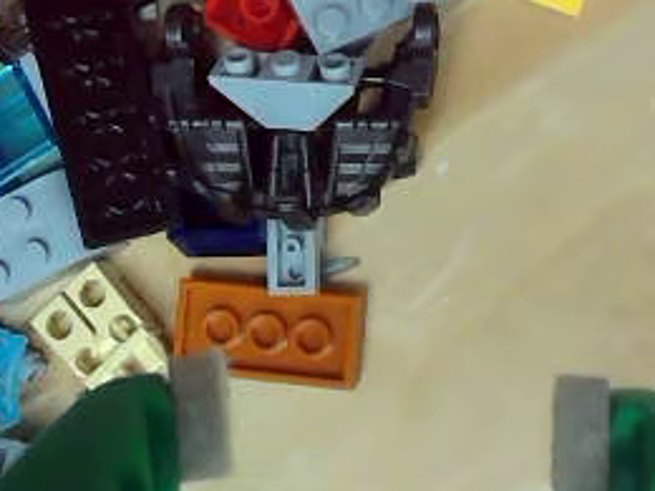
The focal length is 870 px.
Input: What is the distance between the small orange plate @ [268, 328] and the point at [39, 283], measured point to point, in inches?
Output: 2.1 in
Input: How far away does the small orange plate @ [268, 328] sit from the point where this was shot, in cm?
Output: 20.3 cm
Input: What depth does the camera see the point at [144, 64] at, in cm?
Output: 19.4 cm
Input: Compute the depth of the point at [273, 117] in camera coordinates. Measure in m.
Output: 0.189 m
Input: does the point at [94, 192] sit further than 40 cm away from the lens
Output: nope
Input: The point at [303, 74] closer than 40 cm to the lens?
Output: yep
